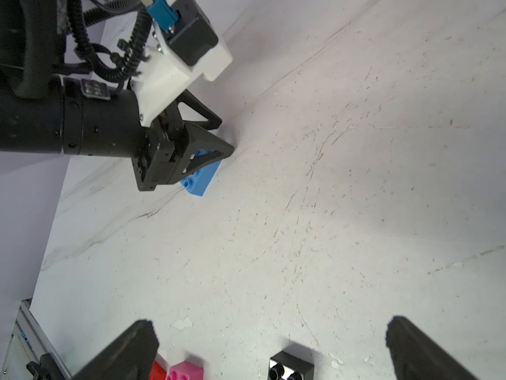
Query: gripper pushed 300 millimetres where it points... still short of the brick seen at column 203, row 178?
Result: nope
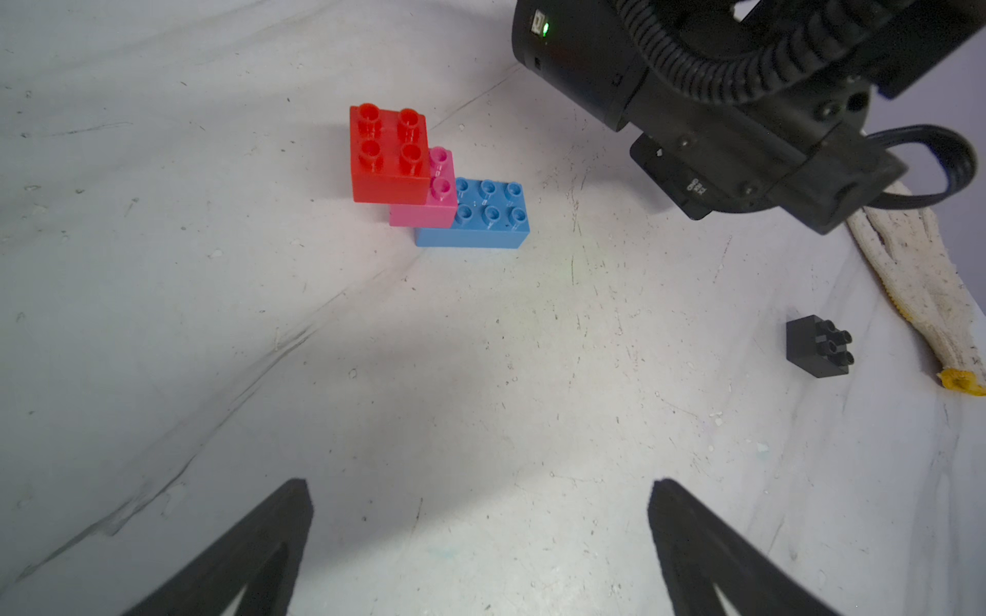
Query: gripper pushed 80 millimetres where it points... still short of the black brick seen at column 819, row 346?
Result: yep
